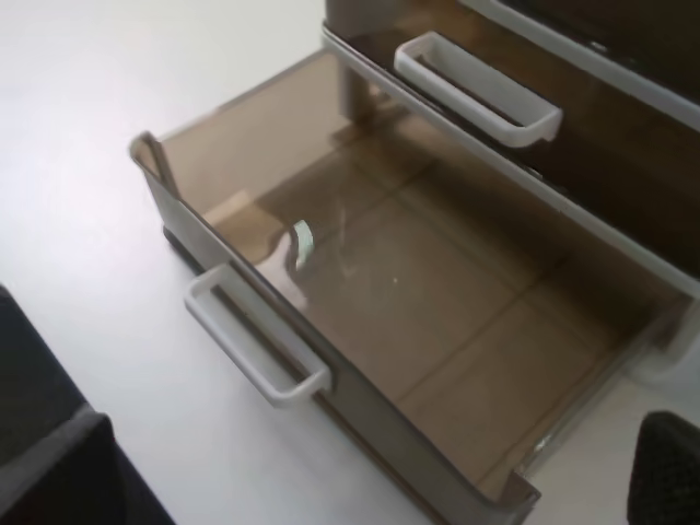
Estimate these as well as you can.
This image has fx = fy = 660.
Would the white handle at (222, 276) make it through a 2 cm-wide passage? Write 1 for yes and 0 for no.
0

